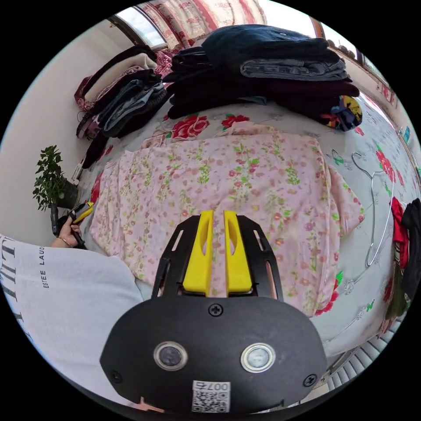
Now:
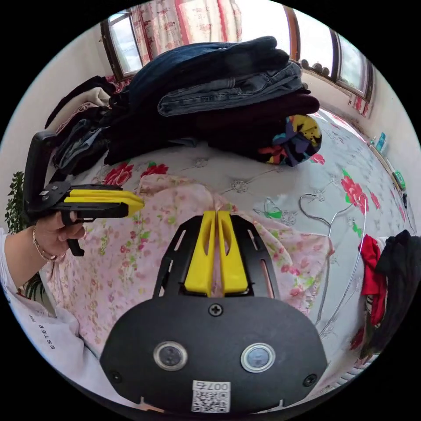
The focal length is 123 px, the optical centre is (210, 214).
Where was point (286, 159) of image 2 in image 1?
[340, 125]
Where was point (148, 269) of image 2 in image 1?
[262, 187]
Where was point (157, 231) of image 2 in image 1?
[264, 159]
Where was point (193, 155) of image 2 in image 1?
[267, 111]
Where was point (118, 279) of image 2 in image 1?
[226, 201]
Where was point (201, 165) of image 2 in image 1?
[278, 119]
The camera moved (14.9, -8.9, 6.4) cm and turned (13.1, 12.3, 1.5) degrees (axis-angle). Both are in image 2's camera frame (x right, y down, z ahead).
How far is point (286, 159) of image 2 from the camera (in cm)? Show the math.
In image 1: (340, 125)
Lens distortion: too large to triangulate
Depth ~ 24.3 cm
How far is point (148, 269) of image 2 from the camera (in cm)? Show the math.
In image 1: (262, 187)
Lens distortion: too large to triangulate
Depth ~ 17.5 cm
